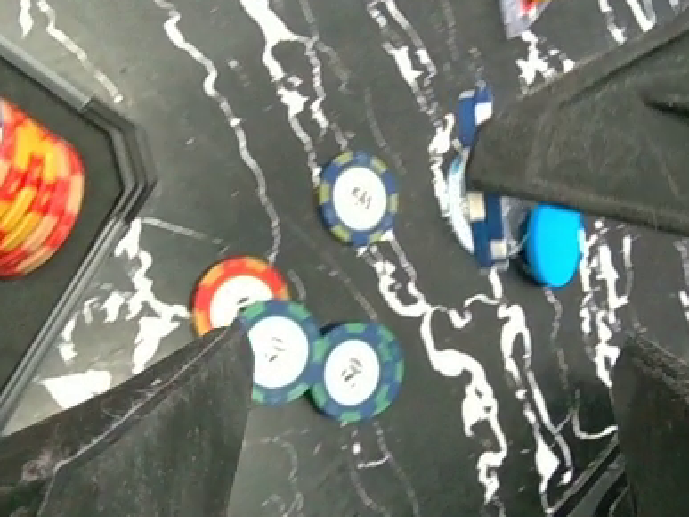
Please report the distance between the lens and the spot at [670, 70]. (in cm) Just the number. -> 13.8
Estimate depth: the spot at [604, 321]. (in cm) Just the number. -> 43.0
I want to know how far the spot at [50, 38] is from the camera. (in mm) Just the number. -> 266
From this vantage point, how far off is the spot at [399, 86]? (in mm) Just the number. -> 352
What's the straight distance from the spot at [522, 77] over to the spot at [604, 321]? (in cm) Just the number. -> 14.6
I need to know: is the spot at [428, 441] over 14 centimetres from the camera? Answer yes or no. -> yes
